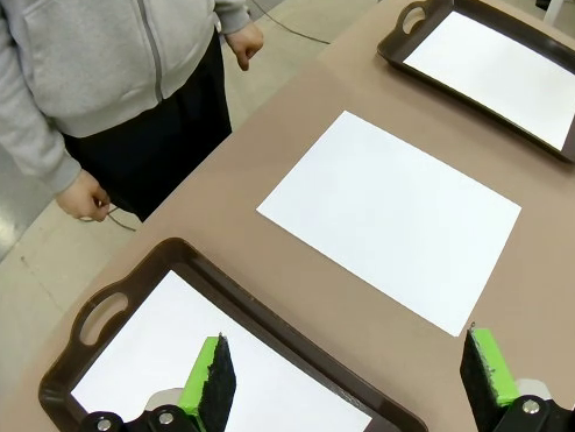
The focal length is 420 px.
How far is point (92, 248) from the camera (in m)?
1.49
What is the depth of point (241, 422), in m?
0.42
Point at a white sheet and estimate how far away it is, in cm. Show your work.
Position in the image: (413, 226)
Opposite edges: (302, 158), (489, 273)
Apparent size = sqrt((489 - 302)^2 + (273 - 158)^2) = 220 px
Physical size ≈ 29.9 cm
Distance from the camera = focal length * physical size / apparent size = 420 * 29.9 / 220 = 57.1 cm
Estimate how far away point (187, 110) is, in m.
0.65
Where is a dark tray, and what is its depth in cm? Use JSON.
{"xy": [396, 48], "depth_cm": 68.2}
